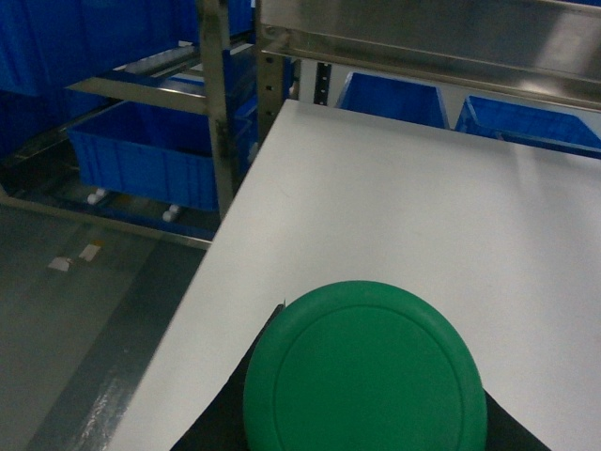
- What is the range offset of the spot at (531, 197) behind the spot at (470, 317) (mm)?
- About 127 millimeters.
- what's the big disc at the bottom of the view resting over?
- it's over the white tabletop.
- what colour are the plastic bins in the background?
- the bins are blue.
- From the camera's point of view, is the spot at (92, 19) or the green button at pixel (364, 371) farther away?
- The spot at (92, 19) is the farther one.
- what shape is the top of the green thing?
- it's round, like a flat disc.
